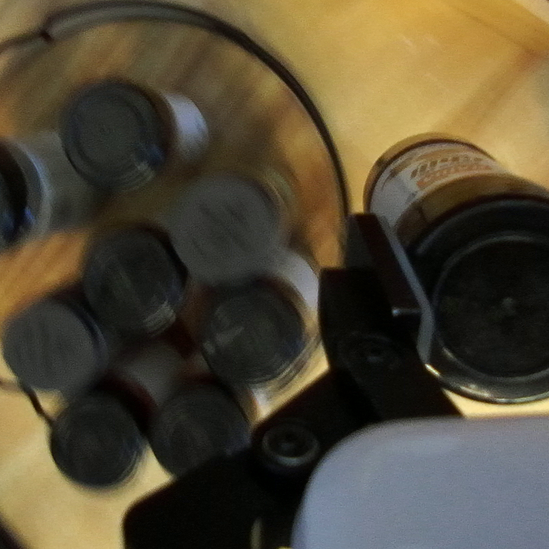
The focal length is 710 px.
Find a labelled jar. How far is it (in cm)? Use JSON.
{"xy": [134, 127], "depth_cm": 29.2}
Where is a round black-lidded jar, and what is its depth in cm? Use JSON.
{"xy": [134, 272], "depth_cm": 29.6}
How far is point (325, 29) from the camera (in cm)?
40.0
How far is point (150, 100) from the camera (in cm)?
29.4
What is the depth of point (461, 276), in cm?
14.8
